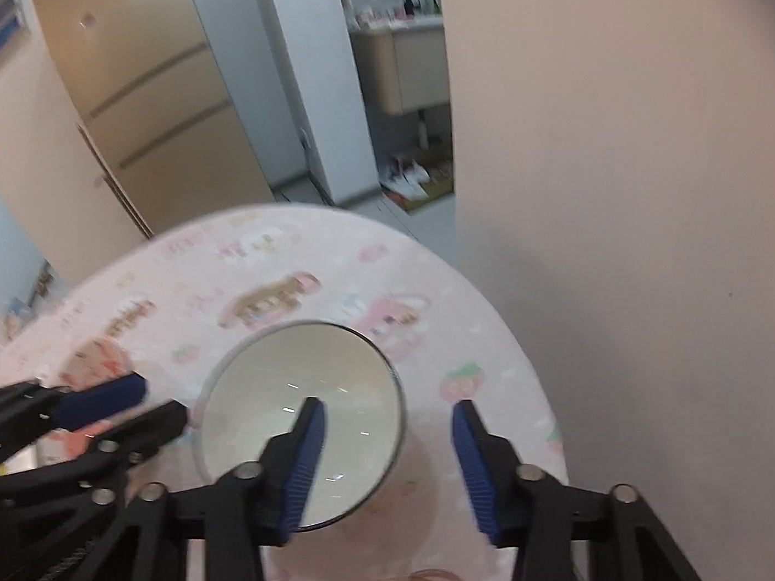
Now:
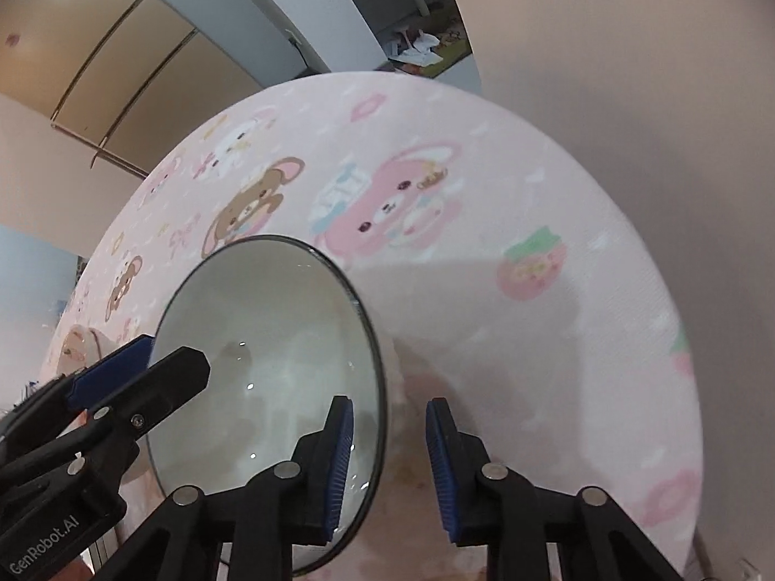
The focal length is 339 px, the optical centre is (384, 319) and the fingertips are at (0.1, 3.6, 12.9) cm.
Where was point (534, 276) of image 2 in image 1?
[461, 390]
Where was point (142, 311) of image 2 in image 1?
[148, 350]
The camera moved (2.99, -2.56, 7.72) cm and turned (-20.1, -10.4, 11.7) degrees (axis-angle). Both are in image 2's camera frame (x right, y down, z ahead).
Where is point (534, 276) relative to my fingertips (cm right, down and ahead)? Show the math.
Match in image 1: (461, 390)
Lens distortion: too large to triangulate
Depth ≈ 12.7 cm
Right of the camera ≈ 6.1 cm
Down from the camera ≈ -1.8 cm
From the fingertips = (right, down, depth) - fingertips = (6.1, -1.8, 12.7) - (0.1, 3.6, 12.9) = (6.0, -5.4, -0.2) cm
Is that point where the fingertips would close? no
